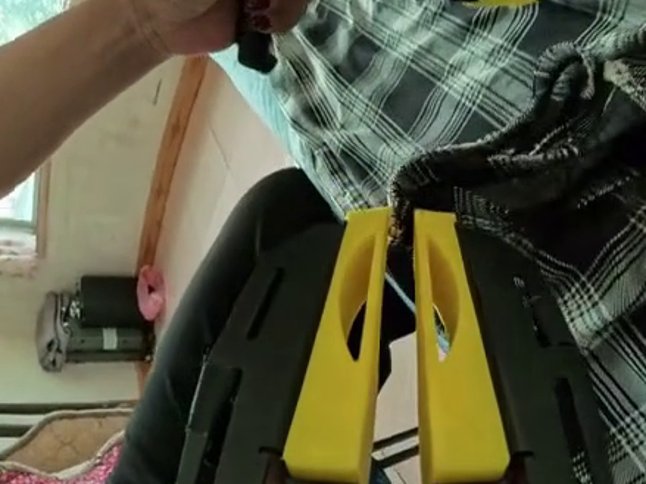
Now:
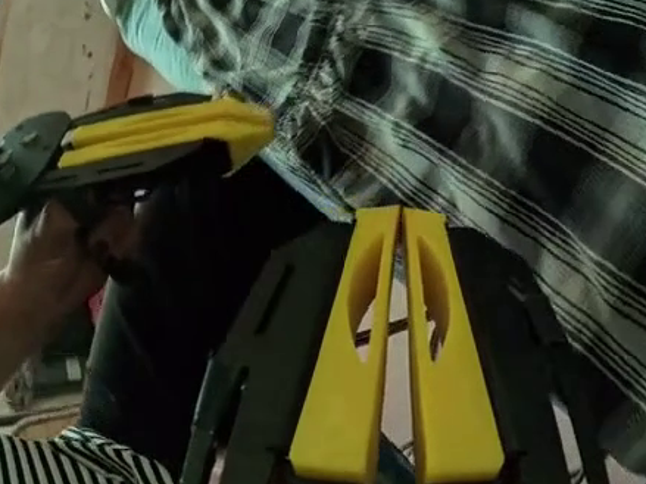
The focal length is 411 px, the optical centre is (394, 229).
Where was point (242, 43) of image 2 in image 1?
[344, 95]
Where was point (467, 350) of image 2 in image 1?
moved
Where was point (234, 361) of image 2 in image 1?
on the gripper
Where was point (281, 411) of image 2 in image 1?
on the gripper
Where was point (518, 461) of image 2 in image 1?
on the gripper
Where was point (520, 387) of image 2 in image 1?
on the gripper
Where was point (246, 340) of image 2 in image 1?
on the gripper
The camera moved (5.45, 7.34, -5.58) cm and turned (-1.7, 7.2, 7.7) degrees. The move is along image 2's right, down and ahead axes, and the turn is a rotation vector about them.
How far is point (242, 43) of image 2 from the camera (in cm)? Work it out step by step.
Match in image 1: (344, 95)
Lens distortion: too large to triangulate
Estimated depth ≈ 35.9 cm
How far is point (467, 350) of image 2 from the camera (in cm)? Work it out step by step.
Match in image 1: it moved, so can't triangulate
Estimated depth ≈ 7.8 cm
